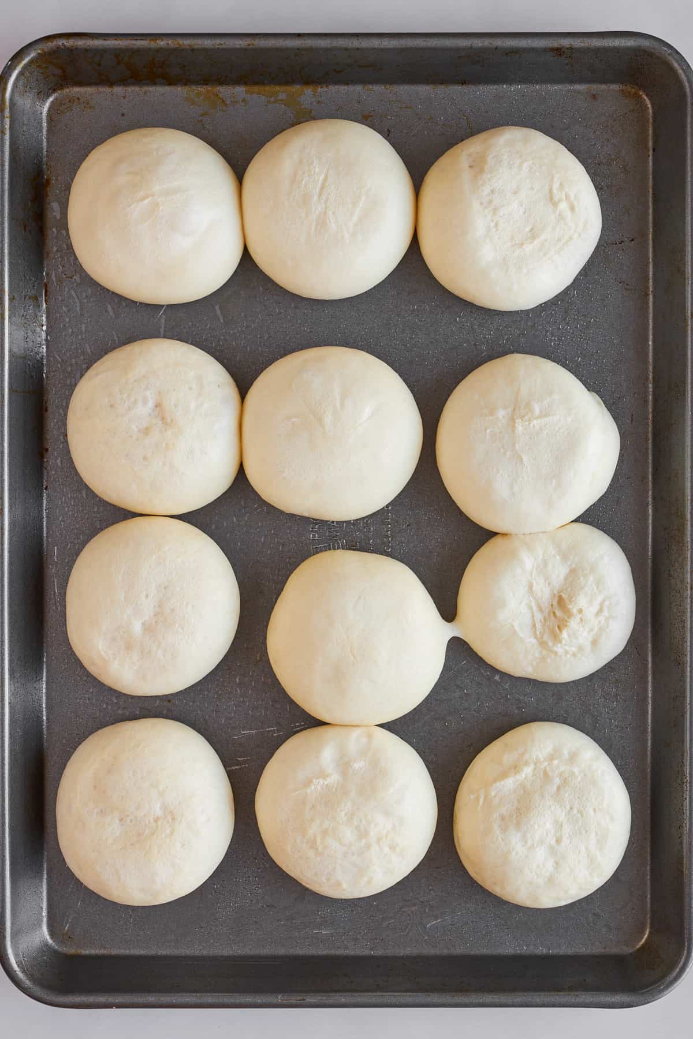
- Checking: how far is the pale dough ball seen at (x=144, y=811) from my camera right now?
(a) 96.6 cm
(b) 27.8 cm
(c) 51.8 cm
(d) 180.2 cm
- (c) 51.8 cm
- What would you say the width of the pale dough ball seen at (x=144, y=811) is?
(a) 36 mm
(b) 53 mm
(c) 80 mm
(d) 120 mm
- (c) 80 mm
